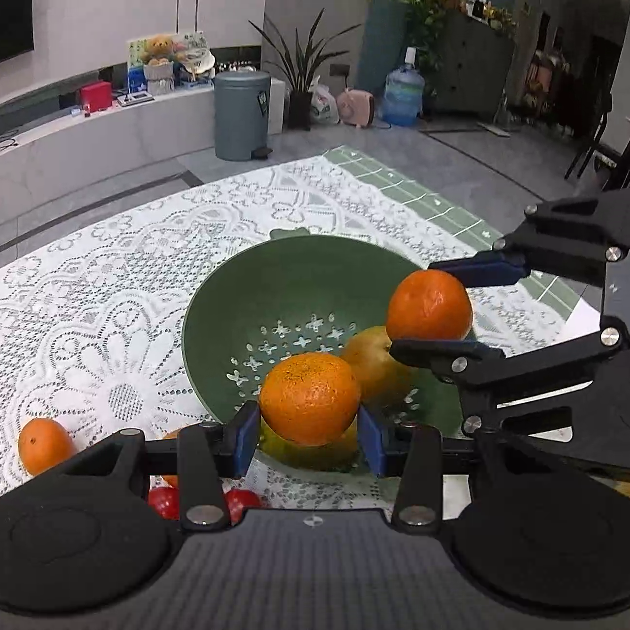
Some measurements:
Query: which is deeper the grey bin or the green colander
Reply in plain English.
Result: That would be the grey bin.
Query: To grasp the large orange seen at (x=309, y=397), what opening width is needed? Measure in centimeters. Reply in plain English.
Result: About 4.0 centimetres.
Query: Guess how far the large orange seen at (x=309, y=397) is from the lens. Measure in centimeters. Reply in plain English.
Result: Close to 13.8 centimetres.
